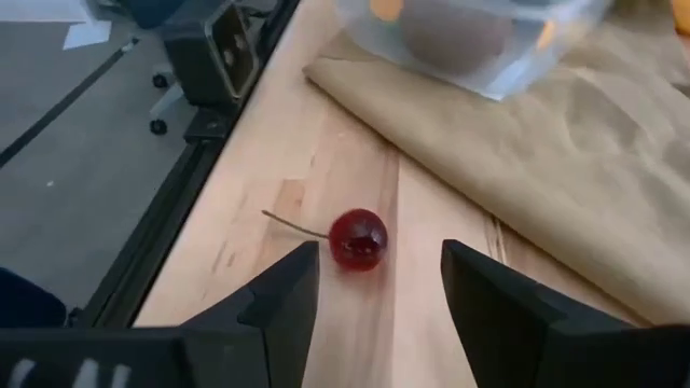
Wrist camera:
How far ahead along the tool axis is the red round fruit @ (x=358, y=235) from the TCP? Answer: about 1.9 cm
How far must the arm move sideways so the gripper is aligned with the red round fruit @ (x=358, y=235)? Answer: left by 0.8 cm
